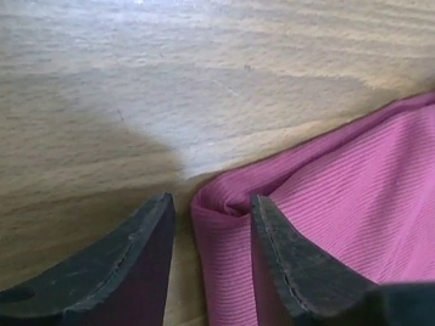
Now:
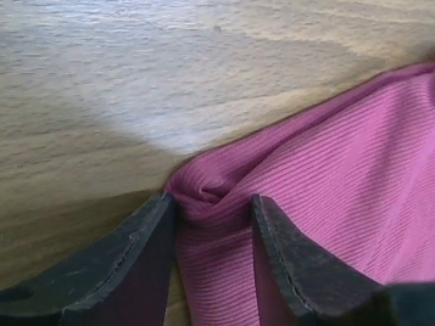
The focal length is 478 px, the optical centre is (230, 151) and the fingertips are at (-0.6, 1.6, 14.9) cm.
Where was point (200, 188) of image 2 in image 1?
[224, 203]
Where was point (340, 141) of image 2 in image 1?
[355, 169]
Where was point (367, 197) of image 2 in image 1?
[376, 220]
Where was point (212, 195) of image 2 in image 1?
[234, 210]
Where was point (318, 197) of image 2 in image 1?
[332, 220]
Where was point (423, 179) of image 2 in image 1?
[430, 203]
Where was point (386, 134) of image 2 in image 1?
[396, 161]
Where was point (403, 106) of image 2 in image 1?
[413, 135]
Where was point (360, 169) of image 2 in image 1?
[370, 193]
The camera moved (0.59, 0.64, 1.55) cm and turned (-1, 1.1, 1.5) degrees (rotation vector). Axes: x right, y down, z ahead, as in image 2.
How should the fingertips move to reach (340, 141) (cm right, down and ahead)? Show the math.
Match in image 1: (355, 169)
Lens distortion: small
With the camera's turn undone = (355, 169) rotated by (1, -1.1, -1.5) degrees = (346, 157)
Disparity in y = 157 - 141 = 16 px
Pixels from centre = 157 - 151 = 6 px
Depth = (focal length · move down - pixels from centre · move ahead) / disparity = (478 · 0.64 - 6 · 1.55) / 16 = (305.92 - 9.3) / 16 = 296.62 / 16 = 18.5 cm
Right of the camera = (x - centre x) · depth / focal length = (340 - 230) · 18.5 / 478 = 4.3 cm
Down from the camera = (y - centre y) · depth / focal length = (141 - 151) · 18.5 / 478 = -0.4 cm
From the fingertips = (right, down, depth) - fingertips = (4.3, -0.4, 18.5) - (-0.6, 1.6, 14.9) = (4.9, -2.0, 3.6) cm
Between the fingers? no
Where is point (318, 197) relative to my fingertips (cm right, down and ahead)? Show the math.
Match in image 1: (332, 220)
Lens distortion: small
With the camera's turn undone = (332, 220) rotated by (1, -1.1, -1.5) degrees = (324, 209)
Disparity in y = 209 - 197 = 12 px
Pixels from centre = 209 - 151 = 58 px
Depth = (focal length · move down - pixels from centre · move ahead) / disparity = (478 · 0.64 - 58 · 1.55) / 12 = (305.92 - 89.9) / 12 = 216.02 / 12 = 18.0 cm
Right of the camera = (x - centre x) · depth / focal length = (318 - 230) · 18.0 / 478 = 3.3 cm
Down from the camera = (y - centre y) · depth / focal length = (197 - 151) · 18.0 / 478 = 1.7 cm
From the fingertips = (right, down, depth) - fingertips = (3.3, 1.7, 18.0) - (-0.6, 1.6, 14.9) = (3.9, 0.1, 3.1) cm
Between the fingers? no
